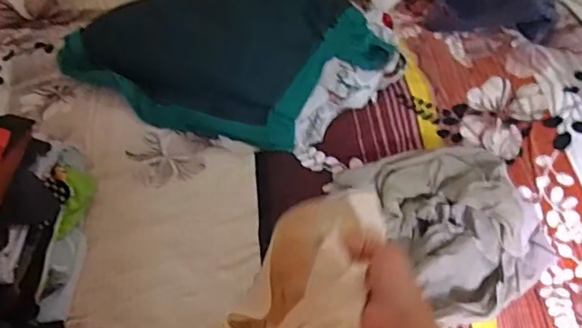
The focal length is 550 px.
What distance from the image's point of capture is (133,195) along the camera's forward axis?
0.98m

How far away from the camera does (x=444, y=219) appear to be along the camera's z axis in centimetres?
84.1

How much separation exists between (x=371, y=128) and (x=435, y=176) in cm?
17.8

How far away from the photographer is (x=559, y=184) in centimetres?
85.5

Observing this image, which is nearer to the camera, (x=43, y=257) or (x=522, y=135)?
(x=43, y=257)

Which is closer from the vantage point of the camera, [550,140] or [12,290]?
[12,290]

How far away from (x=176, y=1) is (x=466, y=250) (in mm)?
735

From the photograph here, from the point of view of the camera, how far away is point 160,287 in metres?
0.89

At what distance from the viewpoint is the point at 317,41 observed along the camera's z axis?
42.36 inches

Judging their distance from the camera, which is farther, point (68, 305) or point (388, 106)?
point (388, 106)

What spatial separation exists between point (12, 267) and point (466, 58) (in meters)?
0.86

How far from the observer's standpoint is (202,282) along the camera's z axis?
87.9 centimetres

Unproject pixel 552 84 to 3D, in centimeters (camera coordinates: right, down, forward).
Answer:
(46.1, -13.9, 93.9)

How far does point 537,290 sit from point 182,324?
1.777 ft

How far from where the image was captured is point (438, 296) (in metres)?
0.77

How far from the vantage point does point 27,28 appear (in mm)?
1231

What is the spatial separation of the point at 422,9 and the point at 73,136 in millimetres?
764

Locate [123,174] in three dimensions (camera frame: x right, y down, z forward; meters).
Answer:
(-0.301, 0.020, 1.003)

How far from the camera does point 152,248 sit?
3.045 ft

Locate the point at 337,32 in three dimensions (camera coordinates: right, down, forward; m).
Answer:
(0.095, -0.262, 1.089)

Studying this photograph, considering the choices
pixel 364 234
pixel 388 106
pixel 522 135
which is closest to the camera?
pixel 364 234

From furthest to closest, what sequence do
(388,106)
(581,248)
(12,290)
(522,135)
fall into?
(388,106) > (522,135) > (581,248) > (12,290)

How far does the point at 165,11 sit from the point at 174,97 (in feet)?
0.64
